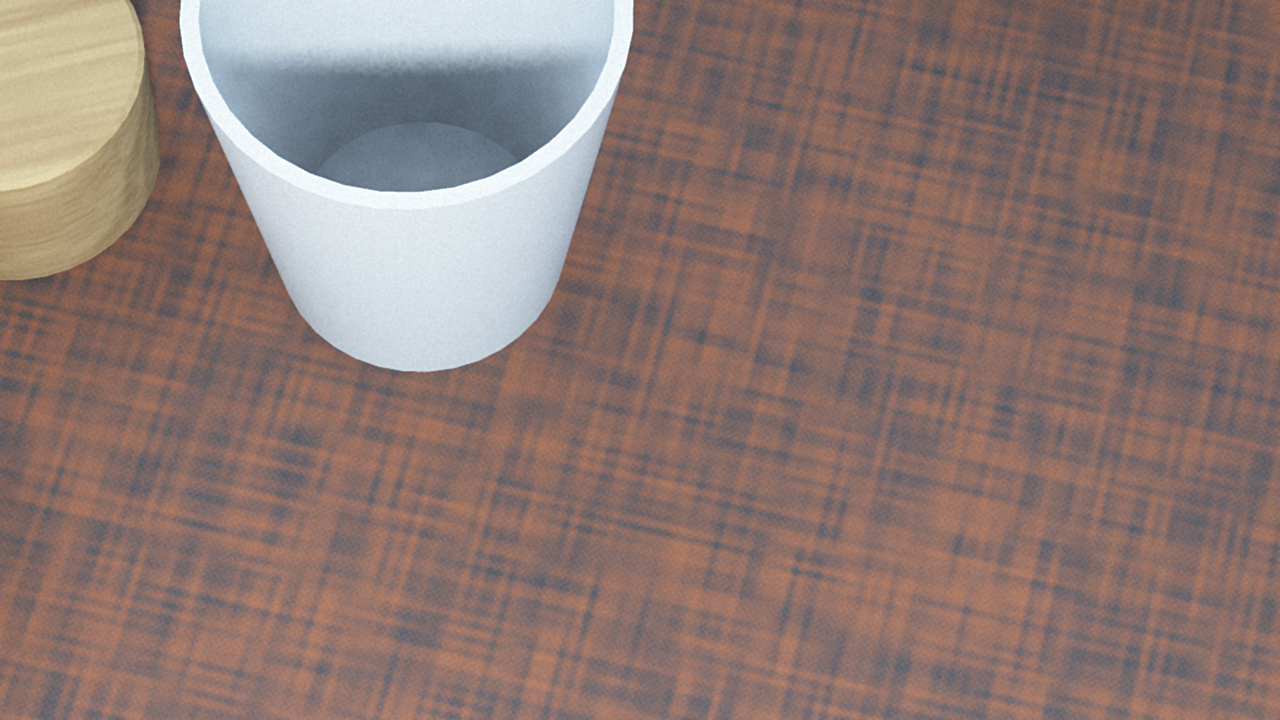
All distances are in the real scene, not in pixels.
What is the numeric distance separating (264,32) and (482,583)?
0.103 metres

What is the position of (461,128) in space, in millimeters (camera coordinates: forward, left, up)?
(756, 33, 42)

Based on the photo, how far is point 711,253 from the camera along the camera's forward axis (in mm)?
750

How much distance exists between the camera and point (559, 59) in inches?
28.28

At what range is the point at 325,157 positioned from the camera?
0.752 metres

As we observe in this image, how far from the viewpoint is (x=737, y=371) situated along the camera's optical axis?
0.740m

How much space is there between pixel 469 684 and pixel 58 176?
0.113 metres

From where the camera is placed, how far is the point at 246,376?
738 millimetres

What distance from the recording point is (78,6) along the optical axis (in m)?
0.730

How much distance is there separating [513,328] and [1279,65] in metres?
0.154

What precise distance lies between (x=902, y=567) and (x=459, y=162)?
11.1 cm

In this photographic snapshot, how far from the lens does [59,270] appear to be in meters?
0.744

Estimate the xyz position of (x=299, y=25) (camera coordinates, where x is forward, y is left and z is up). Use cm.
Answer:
(72.0, 5.9, 5.8)

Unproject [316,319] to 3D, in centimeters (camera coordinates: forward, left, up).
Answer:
(73.2, 5.7, 0.7)

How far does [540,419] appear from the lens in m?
0.735

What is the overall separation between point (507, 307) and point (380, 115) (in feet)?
0.176

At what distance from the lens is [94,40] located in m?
0.727

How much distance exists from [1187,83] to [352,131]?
0.155m
